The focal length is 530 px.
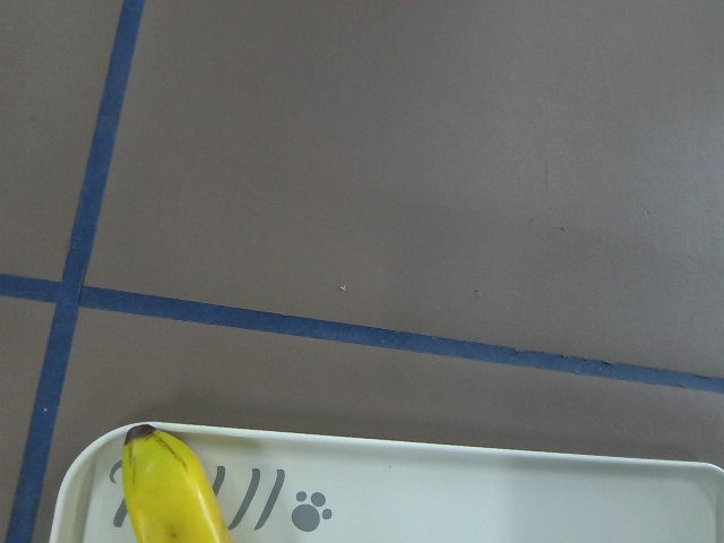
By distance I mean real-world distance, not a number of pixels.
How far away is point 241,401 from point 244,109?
5.91 inches

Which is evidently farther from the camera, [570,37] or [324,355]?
[570,37]

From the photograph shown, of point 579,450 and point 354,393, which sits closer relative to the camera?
point 354,393

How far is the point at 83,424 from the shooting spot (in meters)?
0.237

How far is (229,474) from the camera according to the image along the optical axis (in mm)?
249

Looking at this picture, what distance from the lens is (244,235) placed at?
26.8cm

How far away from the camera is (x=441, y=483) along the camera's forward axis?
0.912 feet

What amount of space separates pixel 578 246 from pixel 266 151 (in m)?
0.195

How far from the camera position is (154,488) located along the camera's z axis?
0.208 m

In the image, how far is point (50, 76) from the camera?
252mm

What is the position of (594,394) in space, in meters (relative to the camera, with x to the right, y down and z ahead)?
(0.138, 0.071, 0.313)

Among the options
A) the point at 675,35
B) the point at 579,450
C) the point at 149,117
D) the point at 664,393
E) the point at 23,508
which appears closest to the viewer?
the point at 23,508

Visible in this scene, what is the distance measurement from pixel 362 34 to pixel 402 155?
7.3cm

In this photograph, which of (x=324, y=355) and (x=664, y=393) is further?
(x=664, y=393)

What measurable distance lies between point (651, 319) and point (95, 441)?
0.318 meters

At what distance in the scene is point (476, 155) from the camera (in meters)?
0.312

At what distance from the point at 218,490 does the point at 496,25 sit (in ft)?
1.010

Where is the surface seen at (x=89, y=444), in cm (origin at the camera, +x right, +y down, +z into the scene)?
(-12.3, 7.6, 23.7)

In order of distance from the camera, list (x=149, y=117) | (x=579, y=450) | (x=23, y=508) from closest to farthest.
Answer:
1. (x=23, y=508)
2. (x=149, y=117)
3. (x=579, y=450)

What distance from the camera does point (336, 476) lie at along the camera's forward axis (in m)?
0.263

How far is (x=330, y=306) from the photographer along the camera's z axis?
0.905 ft

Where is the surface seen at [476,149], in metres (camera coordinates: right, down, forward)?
(0.068, -0.074, 0.312)

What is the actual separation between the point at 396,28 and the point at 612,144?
6.20 inches
